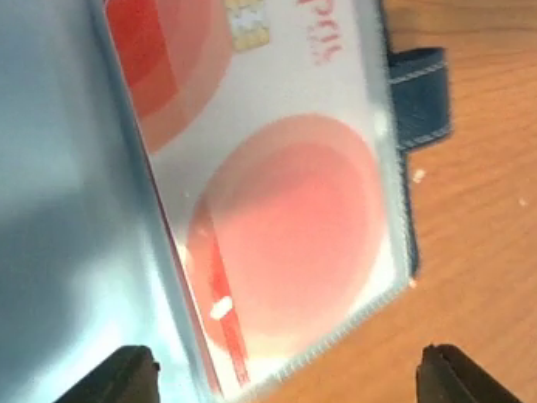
How far the fingers are from the white credit card located at (273,143)?
Distance is 0.047 meters.
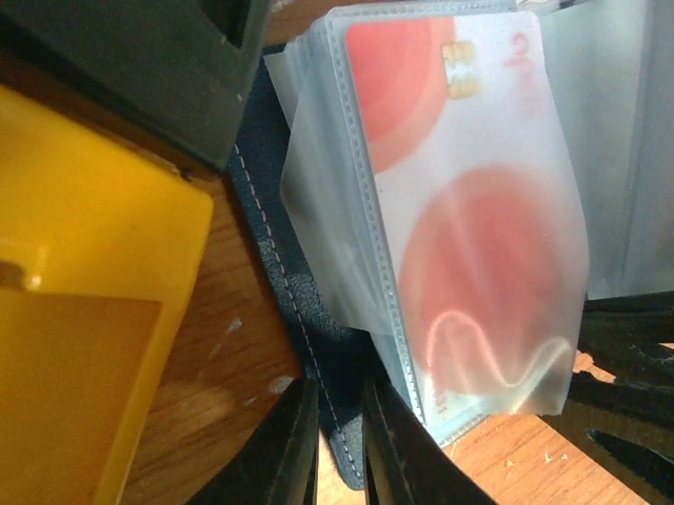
How far the fingers are from the card holder located at (302,321)?
Distance is 0.021 meters.
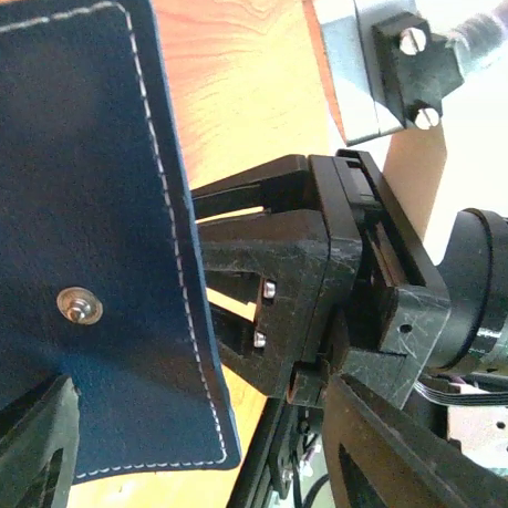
How far the fingers are from the metal snap located at (81,307)?
Distance is 0.033 meters.
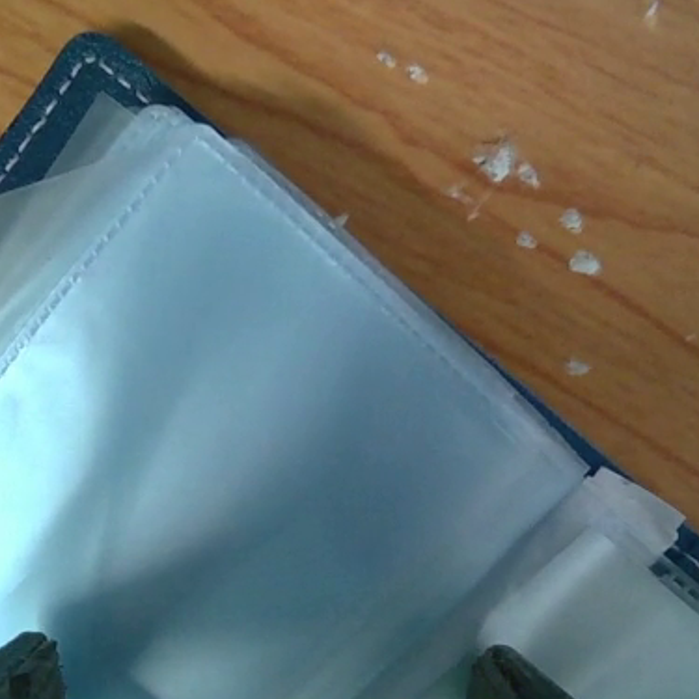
How far the fingers are from the glossy card holder located at (224,444)?
Distance is 0.030 meters.
